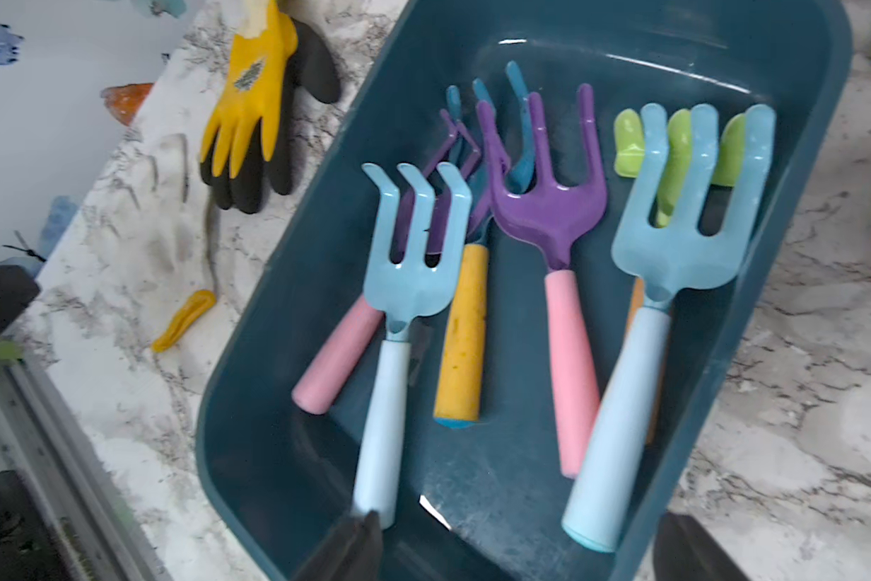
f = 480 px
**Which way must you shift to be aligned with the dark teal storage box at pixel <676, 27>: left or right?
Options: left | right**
right

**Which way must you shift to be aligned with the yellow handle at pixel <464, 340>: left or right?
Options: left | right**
left

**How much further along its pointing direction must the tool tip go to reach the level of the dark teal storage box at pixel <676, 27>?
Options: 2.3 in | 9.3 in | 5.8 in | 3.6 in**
9.3 in

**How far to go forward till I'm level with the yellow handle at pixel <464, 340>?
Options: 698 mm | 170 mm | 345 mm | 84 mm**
170 mm

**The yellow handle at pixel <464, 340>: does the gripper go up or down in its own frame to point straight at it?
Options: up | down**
down

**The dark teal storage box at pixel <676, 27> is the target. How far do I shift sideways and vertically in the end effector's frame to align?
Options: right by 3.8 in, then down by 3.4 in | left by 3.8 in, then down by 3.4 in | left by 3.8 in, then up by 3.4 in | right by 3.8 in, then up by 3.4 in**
right by 3.8 in, then up by 3.4 in

